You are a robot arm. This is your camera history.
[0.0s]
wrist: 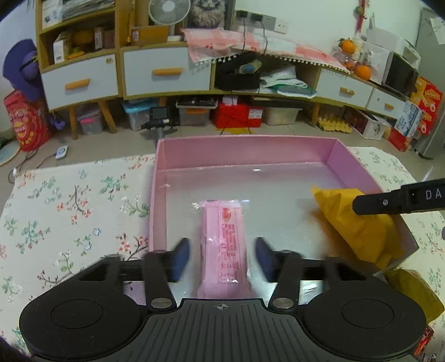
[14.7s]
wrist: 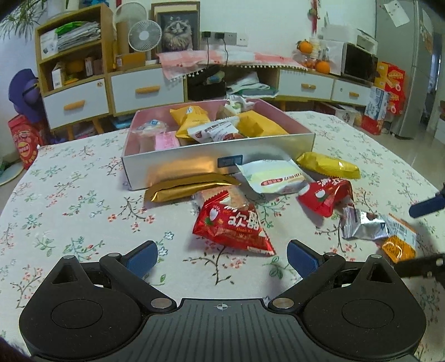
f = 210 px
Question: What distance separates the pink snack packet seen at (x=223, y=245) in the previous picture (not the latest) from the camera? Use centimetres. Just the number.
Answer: 15.6

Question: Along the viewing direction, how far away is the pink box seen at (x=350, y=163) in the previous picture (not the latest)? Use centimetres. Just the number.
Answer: 24.5

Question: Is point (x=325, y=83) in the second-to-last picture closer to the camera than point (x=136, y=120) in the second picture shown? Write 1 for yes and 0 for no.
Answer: 0

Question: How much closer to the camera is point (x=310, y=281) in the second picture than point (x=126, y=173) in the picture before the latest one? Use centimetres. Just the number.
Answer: 17.1

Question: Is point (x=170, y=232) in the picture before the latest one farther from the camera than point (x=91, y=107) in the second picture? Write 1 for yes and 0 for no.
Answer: 0

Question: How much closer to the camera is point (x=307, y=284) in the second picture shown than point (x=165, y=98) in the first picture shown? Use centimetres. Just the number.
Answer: 76.3

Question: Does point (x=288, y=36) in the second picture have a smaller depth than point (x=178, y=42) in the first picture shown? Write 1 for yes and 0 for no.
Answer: 0

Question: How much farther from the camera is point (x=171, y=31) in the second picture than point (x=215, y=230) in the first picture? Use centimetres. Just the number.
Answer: 74.5

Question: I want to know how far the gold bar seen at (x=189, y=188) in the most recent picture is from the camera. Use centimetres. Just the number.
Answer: 21.7

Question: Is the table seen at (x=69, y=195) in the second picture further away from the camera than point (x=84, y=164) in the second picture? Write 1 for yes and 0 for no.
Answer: 0

